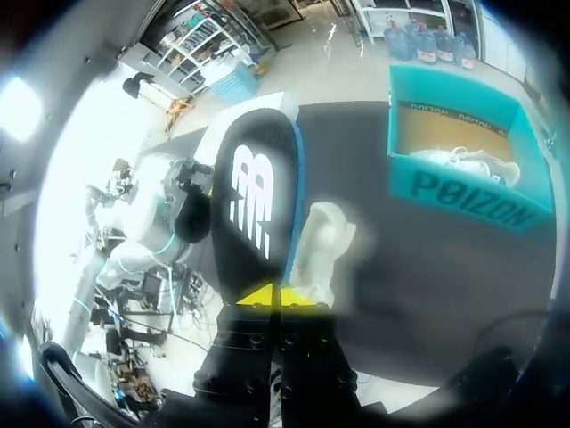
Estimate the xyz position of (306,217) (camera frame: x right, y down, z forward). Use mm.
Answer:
(68, 2, 460)

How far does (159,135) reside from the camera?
12.042ft

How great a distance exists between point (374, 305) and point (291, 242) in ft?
1.074

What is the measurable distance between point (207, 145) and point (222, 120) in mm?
120

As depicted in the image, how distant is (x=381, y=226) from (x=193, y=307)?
1.937m

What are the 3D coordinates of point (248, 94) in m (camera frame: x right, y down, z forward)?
(-0.426, -1.716, 2.225)

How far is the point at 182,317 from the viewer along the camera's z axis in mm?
1739

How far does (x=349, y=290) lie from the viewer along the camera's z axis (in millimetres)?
360

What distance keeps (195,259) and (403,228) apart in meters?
0.674

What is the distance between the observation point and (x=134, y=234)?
0.898ft

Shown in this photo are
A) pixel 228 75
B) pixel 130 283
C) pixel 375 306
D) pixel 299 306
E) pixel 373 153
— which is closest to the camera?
pixel 299 306

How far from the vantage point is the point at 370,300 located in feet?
1.081

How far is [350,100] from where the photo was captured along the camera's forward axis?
143.8 centimetres

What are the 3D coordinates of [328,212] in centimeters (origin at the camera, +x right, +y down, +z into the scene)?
(8.6, -0.6, 32.5)

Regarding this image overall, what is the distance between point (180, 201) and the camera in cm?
22.9

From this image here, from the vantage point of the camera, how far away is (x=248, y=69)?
80.36 inches

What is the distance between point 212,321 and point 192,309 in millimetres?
307

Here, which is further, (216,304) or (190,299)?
(190,299)

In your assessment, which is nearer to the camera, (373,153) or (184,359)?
(373,153)

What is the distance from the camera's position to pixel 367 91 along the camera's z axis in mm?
1364

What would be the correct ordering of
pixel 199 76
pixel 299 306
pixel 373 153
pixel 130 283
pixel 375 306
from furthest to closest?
pixel 199 76
pixel 130 283
pixel 373 153
pixel 375 306
pixel 299 306

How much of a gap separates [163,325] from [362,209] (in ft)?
8.993

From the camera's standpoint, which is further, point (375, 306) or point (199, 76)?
point (199, 76)
